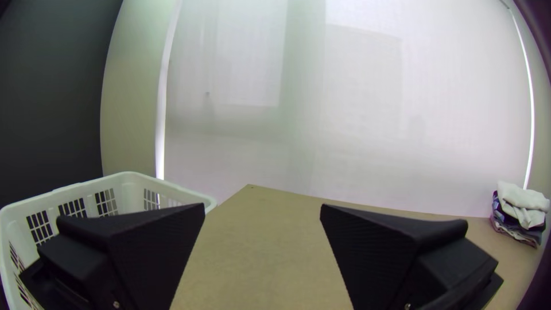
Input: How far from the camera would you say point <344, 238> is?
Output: Approximately 8.0 cm.
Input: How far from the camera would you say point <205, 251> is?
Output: Approximately 28.0 cm.
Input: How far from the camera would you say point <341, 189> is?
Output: Approximately 58.3 cm.
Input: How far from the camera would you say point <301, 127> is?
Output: Approximately 58.6 cm.
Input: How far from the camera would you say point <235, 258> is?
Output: Approximately 27.5 cm.
